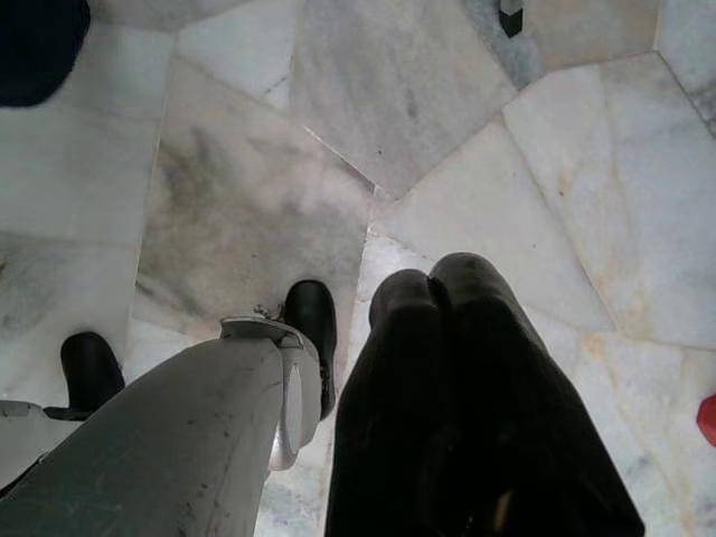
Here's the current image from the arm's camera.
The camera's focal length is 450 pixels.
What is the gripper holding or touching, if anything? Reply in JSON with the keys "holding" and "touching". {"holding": null, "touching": null}
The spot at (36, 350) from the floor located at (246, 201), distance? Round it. ~37 cm
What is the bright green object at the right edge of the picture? The object at the right edge is red, not green, and too little of it shows to tell what it is.
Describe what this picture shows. A gripper with a pale grey part and a glossy black part points down at a floor of irregular marble-like slabs, with a few objects partly visible at the edges.
